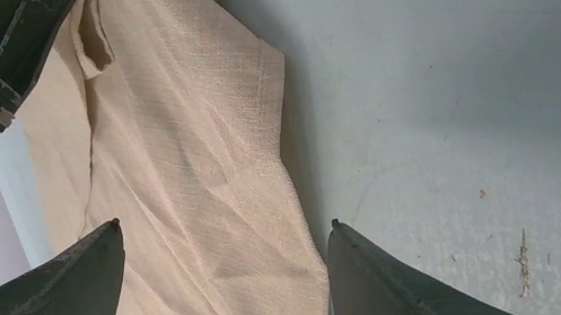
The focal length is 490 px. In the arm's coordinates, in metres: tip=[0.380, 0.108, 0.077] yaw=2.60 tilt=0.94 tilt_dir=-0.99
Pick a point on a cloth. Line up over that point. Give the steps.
Cloth: at (150, 112)
Where the gripper would land: (360, 162)
Error right in the picture: about -0.151 m
Error up in the picture: about -0.030 m (measured parallel to the ground, though from here the point appears above the landing spot)
Picture right, in the arm's axes = (cos(yaw), sin(yaw)) = (cos(2.60), sin(2.60)) = (-0.857, 0.516)
Picture up, in the arm's axes = (-sin(yaw), cos(yaw)) = (-0.516, -0.857)
Move = error right * picture right + error up * picture up = -0.151 * (-0.857, 0.516) + (-0.030) * (-0.516, -0.857) = (0.145, -0.052) m
Target = tip + move = (0.380, 0.108) + (0.145, -0.052) = (0.525, 0.056) m
Distance to move = sqrt(0.145^2 + (-0.052)^2) = 0.154 m
Already lined up (within 0.02 m)? 0.154 >= 0.02, so no
